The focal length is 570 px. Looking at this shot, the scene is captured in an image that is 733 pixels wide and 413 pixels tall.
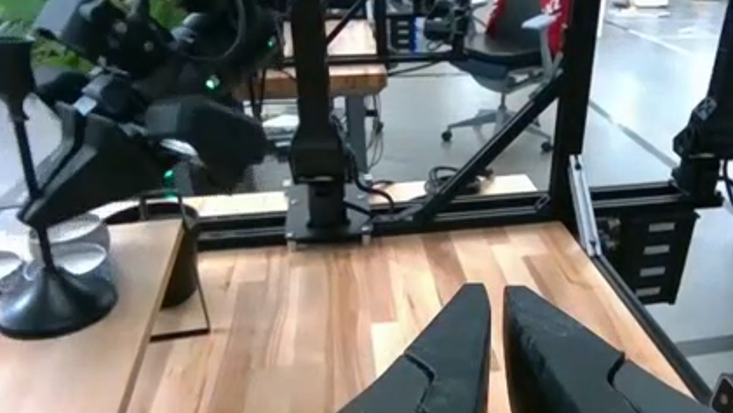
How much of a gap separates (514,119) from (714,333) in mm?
1331

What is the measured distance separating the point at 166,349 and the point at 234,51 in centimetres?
38.7

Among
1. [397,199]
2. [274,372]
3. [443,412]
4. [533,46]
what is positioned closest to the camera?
[443,412]

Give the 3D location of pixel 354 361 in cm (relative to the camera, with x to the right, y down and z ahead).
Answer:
(-1.2, 16.7, 61.1)

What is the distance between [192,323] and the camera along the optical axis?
0.686 meters

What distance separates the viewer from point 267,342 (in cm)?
65.1

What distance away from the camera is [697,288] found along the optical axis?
1.847 metres

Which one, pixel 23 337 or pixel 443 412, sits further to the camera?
pixel 23 337

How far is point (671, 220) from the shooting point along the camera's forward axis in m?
0.831

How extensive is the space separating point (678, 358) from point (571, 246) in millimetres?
241

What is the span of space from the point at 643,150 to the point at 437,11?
3.885ft

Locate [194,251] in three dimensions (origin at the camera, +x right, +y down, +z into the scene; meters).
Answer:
(-0.201, 0.054, 0.702)

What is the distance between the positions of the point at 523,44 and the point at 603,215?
2.027 m

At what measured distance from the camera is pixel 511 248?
0.782 m

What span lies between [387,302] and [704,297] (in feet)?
5.229

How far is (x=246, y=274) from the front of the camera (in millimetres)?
776

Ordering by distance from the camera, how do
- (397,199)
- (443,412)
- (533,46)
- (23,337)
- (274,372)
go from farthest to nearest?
(533,46) → (397,199) → (274,372) → (23,337) → (443,412)

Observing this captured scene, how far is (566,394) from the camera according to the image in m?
0.063

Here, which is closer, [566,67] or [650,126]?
[566,67]

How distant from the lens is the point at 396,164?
281.4 centimetres

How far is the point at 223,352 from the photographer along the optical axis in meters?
0.642

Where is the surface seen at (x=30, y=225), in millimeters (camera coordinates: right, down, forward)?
(-199, 12, 366)

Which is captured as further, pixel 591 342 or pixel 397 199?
pixel 397 199
